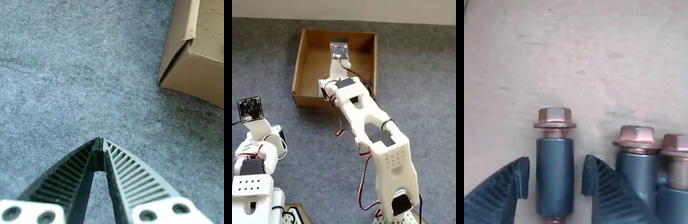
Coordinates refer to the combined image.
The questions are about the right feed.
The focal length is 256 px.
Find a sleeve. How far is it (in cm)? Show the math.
Location: (554, 183)
Edge pixels: (555, 138), (555, 217)
Apparent size = 217 - 138 = 79 px
Actual size: about 3.8 cm
Distance = focal length * actual size / apparent size = 256 * 3.8 / 79 = 12.3 cm
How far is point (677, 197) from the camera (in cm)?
11.4
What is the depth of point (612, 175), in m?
0.108
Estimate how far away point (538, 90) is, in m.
0.154
